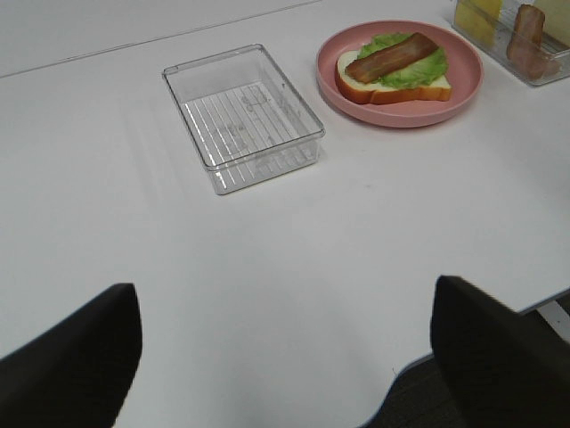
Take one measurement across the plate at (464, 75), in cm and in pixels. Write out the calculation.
True span: about 20.3 cm
Edge pixels: (317, 74), (483, 74)
Span in pixels = 483 - 317 = 166 px
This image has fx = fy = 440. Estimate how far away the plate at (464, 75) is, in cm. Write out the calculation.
Depth = focal length * true span / span in pixels = 440 * 20.3 / 166 = 53.8 cm
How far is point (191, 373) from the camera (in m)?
0.348
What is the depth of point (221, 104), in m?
0.569
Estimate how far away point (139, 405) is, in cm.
33.4
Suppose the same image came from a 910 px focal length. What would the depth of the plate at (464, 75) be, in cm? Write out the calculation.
Depth = focal length * true span / span in pixels = 910 * 20.3 / 166 = 111.3 cm
